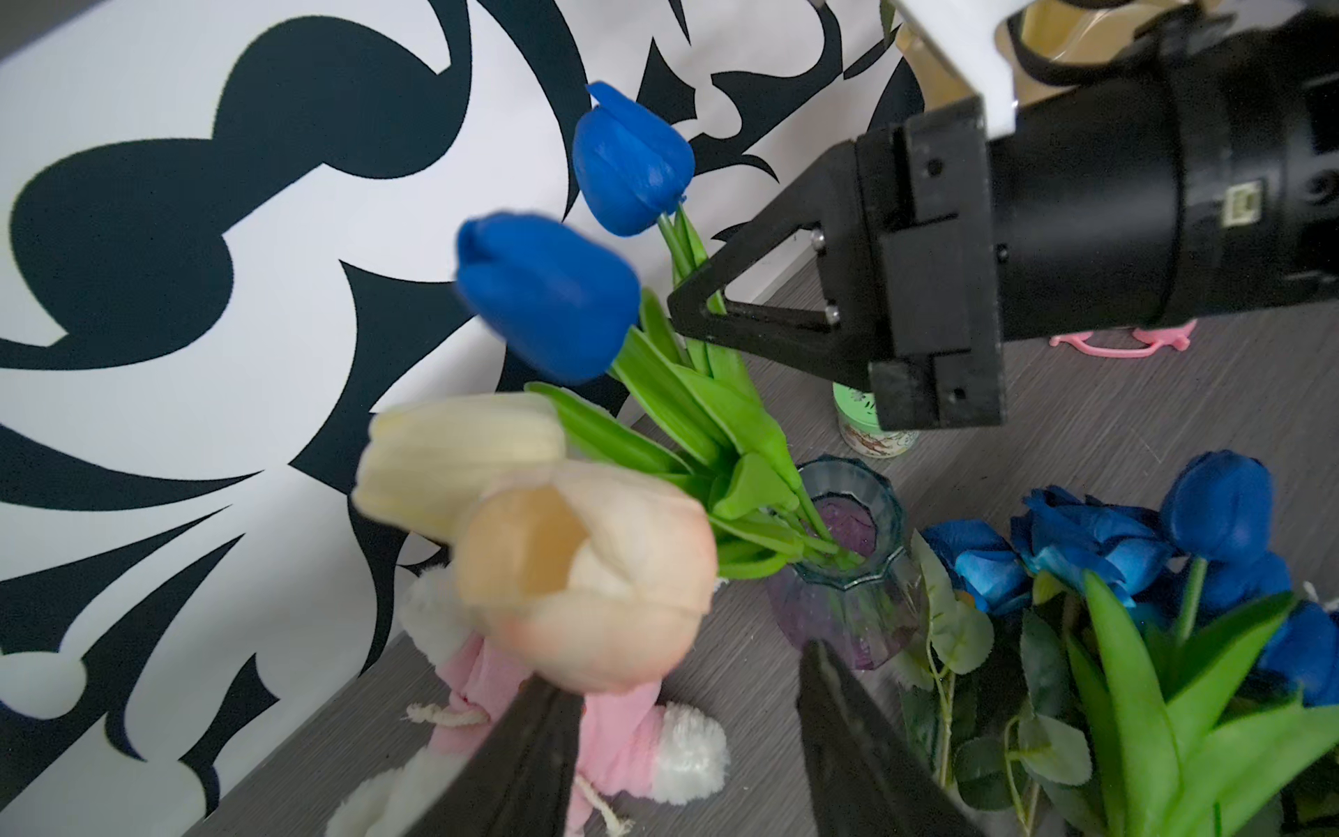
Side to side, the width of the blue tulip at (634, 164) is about 3.6 centimeters.
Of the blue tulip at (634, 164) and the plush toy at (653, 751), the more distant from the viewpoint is the plush toy.
